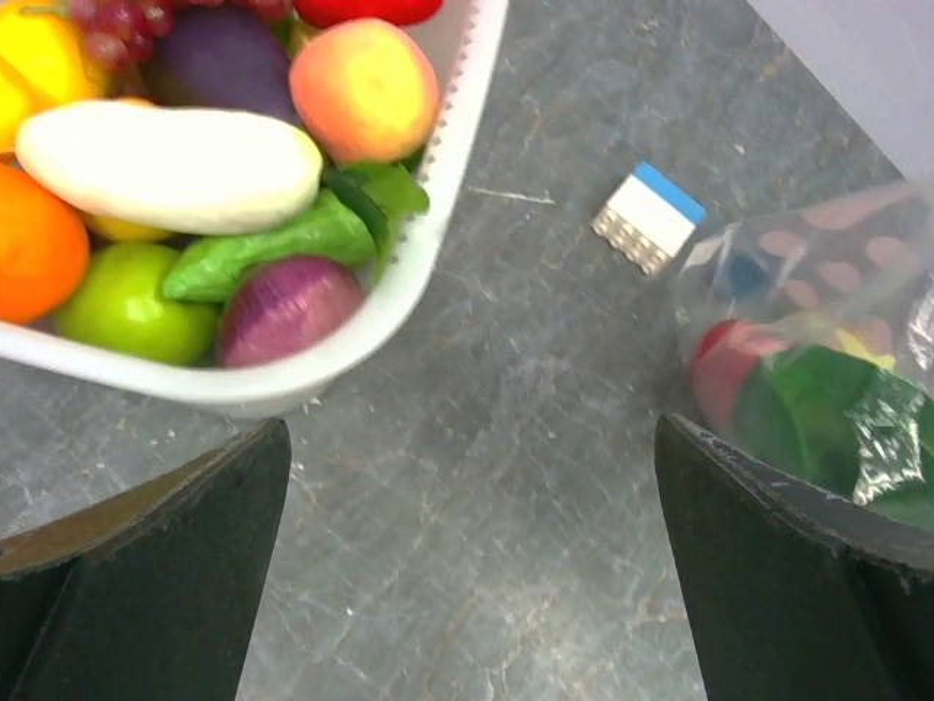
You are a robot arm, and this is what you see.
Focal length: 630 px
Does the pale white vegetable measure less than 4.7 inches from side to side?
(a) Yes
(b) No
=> (a)
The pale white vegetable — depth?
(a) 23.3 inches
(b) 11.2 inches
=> (b)
